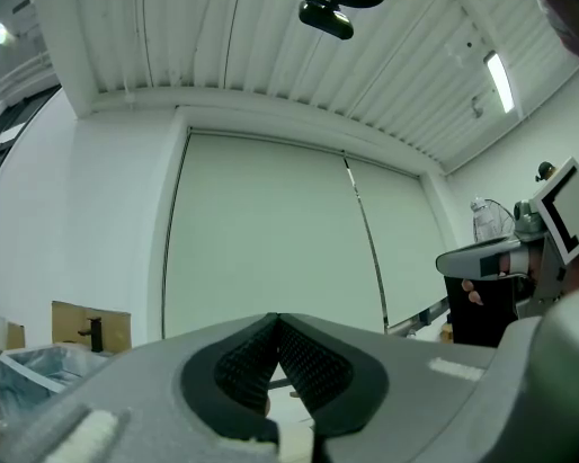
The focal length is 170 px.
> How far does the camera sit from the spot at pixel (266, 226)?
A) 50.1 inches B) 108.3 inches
A)
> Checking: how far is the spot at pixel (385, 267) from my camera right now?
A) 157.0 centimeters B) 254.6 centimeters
A)
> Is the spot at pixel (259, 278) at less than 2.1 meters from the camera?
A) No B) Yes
B)
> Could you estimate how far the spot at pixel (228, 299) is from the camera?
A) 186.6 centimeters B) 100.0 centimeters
B)
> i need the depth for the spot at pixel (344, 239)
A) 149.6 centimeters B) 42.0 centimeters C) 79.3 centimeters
A)
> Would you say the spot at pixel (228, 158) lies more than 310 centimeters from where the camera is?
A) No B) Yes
A)
